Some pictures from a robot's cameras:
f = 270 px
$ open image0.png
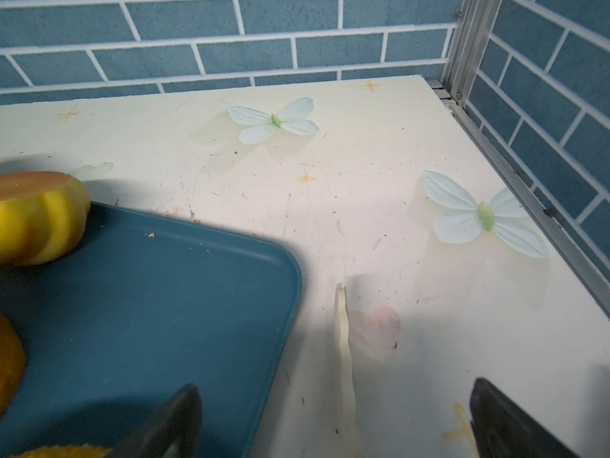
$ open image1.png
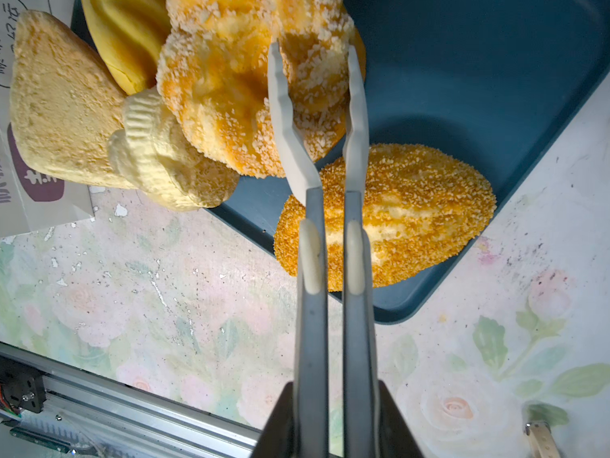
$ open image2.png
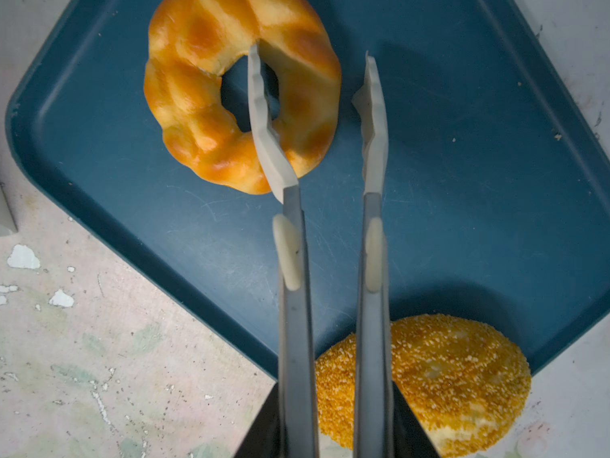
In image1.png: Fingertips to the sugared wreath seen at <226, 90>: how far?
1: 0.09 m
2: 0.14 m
2
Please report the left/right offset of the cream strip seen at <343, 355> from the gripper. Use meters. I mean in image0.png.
right by 0.01 m
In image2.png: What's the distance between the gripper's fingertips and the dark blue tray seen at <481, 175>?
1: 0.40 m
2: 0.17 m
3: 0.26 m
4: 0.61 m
2
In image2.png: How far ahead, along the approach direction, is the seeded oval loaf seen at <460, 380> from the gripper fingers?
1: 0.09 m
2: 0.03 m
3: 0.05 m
3
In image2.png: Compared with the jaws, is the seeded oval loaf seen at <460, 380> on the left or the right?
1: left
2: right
2
